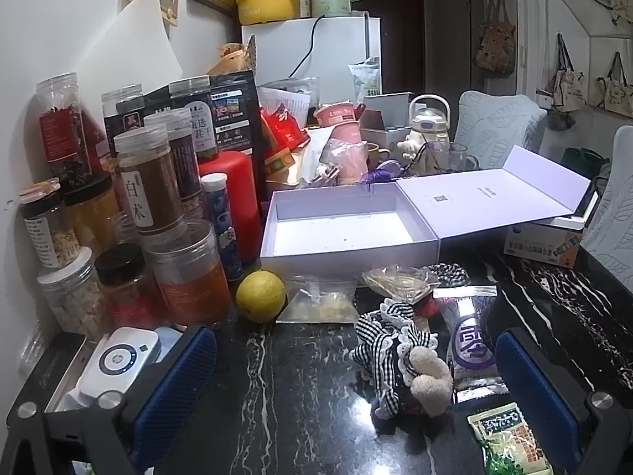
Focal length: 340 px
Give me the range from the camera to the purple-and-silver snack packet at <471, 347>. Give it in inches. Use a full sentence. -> The estimated depth of the purple-and-silver snack packet at <471, 347> from the camera is 10.9 in.
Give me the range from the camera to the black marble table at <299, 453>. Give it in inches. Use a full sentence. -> The estimated depth of the black marble table at <299, 453> from the camera is 9.0 in.
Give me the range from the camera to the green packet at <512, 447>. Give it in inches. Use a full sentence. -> The estimated depth of the green packet at <512, 447> from the camera is 8.1 in.
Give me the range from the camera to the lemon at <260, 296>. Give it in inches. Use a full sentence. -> The estimated depth of the lemon at <260, 296> from the camera is 13.7 in.
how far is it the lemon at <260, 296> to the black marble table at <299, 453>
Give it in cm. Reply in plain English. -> Straight-line distance, the lemon at <260, 296> to the black marble table at <299, 453>: 17.1 cm.
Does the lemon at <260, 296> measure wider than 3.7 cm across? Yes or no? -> Yes
